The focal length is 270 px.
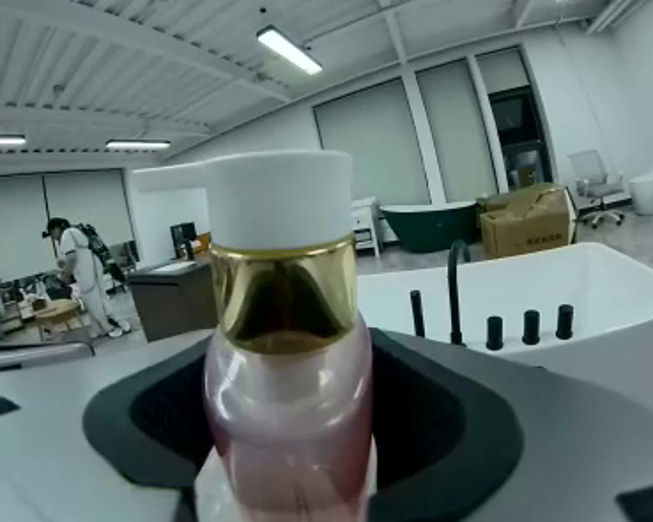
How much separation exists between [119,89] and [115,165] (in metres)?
2.720

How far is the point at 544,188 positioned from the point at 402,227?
1723mm

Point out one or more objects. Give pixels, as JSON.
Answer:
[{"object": "clear bottle", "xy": [287, 439]}]

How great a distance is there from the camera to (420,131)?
141.00 inches

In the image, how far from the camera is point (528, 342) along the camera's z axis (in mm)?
659

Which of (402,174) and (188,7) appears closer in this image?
(188,7)

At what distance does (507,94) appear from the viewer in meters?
3.036

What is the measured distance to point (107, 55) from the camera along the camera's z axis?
1.615 metres

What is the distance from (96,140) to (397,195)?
541.7 centimetres

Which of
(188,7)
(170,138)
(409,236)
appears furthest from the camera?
(170,138)

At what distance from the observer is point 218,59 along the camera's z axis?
2294mm

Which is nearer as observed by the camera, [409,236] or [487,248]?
[487,248]

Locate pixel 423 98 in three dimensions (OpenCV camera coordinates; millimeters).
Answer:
(1512, -2357, 3423)

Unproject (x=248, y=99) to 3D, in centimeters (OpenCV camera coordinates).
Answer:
(-130.0, -269.4, 384.8)

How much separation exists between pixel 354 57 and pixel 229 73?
1.852 metres

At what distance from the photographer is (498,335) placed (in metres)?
0.673

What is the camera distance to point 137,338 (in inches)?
96.82

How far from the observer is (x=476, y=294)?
40.23 inches
